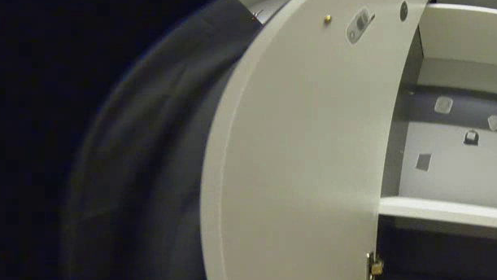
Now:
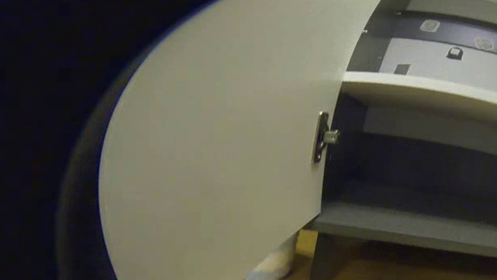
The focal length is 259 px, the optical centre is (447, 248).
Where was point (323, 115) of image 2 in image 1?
[370, 256]
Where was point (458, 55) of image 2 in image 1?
[474, 140]
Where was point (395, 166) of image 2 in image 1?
[428, 259]
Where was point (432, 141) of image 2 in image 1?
[459, 234]
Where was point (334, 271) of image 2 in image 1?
out of view
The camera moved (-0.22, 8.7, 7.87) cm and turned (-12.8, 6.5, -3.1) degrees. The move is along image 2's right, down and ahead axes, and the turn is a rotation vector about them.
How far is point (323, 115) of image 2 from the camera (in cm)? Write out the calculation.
Same point in image 1: (370, 256)
Lens distortion: too large to triangulate
Estimated depth ≈ 21.3 cm
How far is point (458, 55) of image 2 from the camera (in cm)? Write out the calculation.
Same point in image 1: (474, 140)
Lens distortion: too large to triangulate
Estimated depth ≈ 43.4 cm
